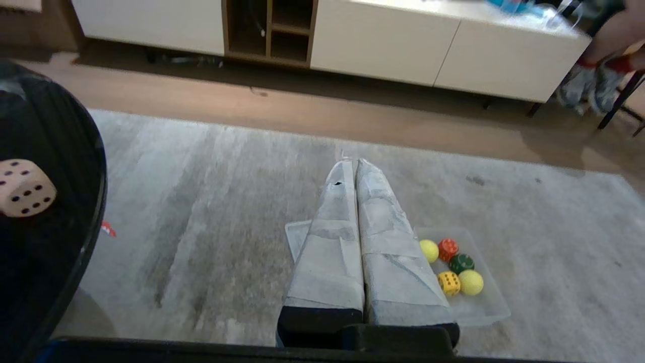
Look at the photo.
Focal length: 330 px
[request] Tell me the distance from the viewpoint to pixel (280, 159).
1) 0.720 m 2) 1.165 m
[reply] 2
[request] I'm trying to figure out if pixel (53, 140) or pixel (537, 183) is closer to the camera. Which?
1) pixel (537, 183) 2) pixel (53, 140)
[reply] 2
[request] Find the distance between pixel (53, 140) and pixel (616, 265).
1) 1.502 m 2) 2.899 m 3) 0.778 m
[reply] 1
